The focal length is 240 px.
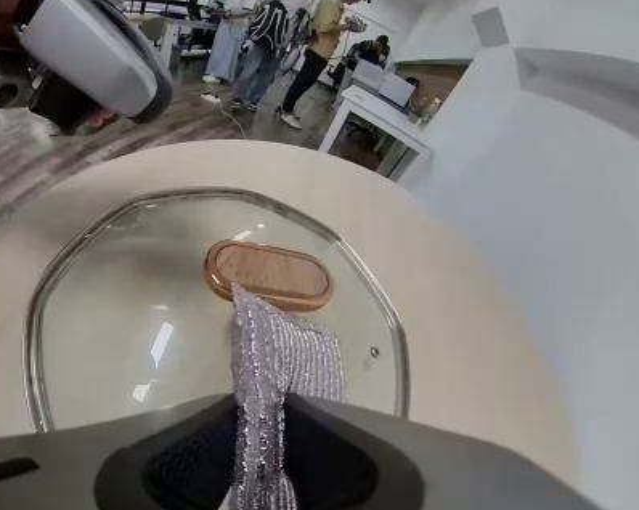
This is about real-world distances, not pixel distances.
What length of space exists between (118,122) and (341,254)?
7.518 ft

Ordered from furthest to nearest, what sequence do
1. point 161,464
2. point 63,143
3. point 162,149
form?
point 63,143
point 162,149
point 161,464

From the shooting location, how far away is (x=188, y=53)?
3.121 meters

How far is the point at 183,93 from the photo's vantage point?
90.09 inches

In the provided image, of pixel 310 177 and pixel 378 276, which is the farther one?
pixel 310 177

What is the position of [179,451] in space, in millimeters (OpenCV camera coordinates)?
(-38, 58, 49)

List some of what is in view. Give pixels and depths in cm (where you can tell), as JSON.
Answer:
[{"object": "glass lid", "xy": [135, 319]}, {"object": "knob", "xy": [267, 275], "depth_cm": 12.7}, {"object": "silvery mesh scrubbing cloth", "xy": [270, 384]}]

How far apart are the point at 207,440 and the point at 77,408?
0.364ft

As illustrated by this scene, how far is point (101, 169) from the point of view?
19.8cm

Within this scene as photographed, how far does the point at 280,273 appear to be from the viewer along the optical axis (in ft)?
0.434

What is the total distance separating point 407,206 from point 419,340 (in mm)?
319

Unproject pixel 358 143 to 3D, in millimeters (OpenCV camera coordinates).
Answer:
(650, -1726, 3666)

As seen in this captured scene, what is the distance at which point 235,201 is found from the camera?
259 millimetres

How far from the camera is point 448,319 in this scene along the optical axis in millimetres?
331

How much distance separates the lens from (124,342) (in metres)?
0.123

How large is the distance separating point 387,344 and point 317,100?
16.741 feet

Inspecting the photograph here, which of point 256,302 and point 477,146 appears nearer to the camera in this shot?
point 256,302

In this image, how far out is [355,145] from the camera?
3.536 meters
